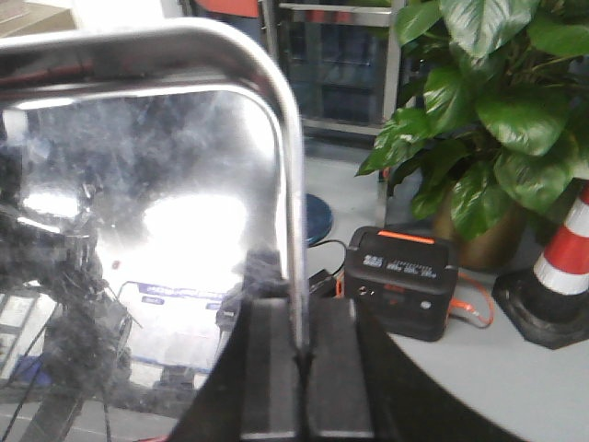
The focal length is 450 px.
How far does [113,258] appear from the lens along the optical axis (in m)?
0.20

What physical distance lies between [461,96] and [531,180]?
0.24 metres

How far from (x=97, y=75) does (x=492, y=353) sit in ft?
4.30

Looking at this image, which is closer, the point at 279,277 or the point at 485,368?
the point at 279,277

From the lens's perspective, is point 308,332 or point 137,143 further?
point 137,143

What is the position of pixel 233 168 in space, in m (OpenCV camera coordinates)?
(-0.024, -0.015, 0.182)

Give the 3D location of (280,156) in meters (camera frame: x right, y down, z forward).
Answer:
(-0.005, -0.019, 0.171)

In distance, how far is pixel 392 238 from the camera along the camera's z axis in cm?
129.8

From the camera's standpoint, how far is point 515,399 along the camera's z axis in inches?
44.98

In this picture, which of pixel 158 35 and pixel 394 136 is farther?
pixel 394 136

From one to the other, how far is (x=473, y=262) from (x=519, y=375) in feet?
1.22

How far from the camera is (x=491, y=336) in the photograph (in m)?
1.28

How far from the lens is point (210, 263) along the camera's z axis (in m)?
0.20

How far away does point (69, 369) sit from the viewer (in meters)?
0.21

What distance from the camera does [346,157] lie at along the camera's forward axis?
6.768 ft

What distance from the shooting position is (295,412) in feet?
0.28

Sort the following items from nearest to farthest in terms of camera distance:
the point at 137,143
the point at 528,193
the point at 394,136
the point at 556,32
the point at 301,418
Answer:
the point at 301,418 < the point at 137,143 < the point at 556,32 < the point at 528,193 < the point at 394,136

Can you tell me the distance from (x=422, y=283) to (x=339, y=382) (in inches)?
44.67

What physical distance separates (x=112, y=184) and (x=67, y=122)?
0.03m

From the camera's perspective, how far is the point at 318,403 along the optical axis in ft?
0.29

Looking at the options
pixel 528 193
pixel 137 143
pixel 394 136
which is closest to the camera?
pixel 137 143

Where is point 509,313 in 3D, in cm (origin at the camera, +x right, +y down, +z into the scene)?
(62.4, 31.1, 132.0)

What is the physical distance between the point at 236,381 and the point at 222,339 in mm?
119
